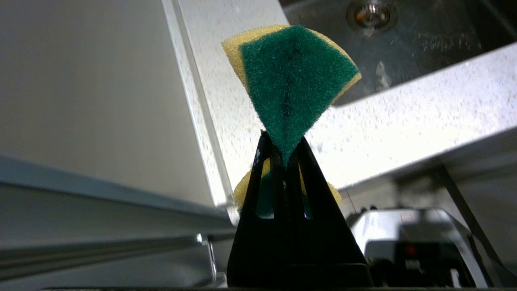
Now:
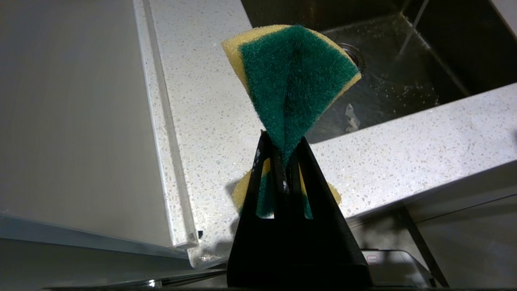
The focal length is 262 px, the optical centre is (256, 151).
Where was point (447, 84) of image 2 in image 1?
[495, 29]
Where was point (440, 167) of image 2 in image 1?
[474, 122]
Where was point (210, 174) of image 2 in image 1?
[242, 142]
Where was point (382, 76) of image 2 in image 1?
[417, 28]
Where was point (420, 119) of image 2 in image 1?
[454, 73]
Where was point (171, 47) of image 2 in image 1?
[196, 21]
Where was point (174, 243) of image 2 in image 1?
[216, 203]
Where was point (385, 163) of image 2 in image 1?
[413, 122]
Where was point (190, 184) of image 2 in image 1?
[225, 151]
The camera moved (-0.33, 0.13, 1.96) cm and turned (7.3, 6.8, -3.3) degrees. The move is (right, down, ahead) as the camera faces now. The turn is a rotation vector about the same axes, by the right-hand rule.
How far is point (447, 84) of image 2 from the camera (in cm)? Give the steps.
Same point in image 1: (495, 29)
Lens distortion: too large to triangulate
Depth by eye: about 62.0 cm
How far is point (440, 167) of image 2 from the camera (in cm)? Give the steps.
Same point in image 1: (474, 122)
Lens distortion: too large to triangulate
Depth by eye: about 31.2 cm
